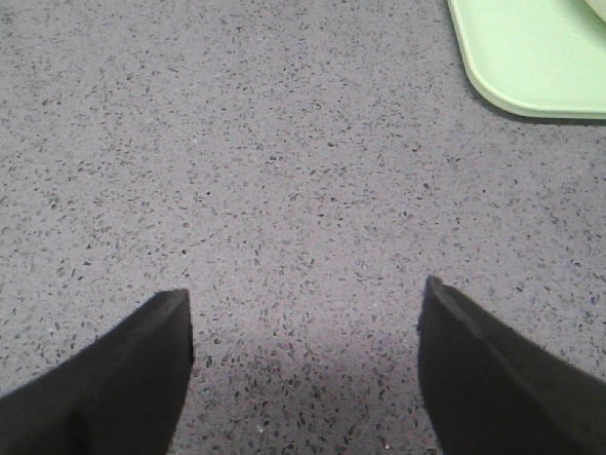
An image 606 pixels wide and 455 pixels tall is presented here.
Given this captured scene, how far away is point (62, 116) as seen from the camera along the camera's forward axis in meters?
0.258

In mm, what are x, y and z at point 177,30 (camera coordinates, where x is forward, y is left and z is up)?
(296, 74, 117)

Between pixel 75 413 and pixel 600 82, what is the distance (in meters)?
0.326

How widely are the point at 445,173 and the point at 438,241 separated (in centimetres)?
4.1

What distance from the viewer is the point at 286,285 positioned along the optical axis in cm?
22.1

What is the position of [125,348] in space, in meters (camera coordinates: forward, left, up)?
(0.086, 0.030, -0.020)

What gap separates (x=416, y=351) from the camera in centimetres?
21.0

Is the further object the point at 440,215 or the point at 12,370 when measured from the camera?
the point at 440,215

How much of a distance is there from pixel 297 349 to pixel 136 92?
0.532ft

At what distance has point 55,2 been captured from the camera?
30.0 centimetres

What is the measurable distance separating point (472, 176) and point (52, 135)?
213 millimetres

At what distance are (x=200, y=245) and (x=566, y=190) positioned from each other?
0.608 feet

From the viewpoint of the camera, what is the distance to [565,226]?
0.811 feet

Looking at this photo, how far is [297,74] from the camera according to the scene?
0.285 meters

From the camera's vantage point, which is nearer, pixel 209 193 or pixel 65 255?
pixel 65 255

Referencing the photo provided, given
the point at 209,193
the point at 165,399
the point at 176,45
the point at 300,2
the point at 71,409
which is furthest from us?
the point at 300,2

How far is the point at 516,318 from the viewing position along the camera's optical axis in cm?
22.2

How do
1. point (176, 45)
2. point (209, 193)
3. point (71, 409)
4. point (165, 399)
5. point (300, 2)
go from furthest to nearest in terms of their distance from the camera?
point (300, 2)
point (176, 45)
point (209, 193)
point (165, 399)
point (71, 409)

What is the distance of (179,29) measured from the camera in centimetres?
29.6

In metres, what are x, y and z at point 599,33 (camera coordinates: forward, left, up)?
(0.318, -0.190, 0.124)

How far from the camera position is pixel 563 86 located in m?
0.292

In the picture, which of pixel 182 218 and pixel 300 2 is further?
pixel 300 2

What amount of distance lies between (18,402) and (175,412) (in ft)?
0.133
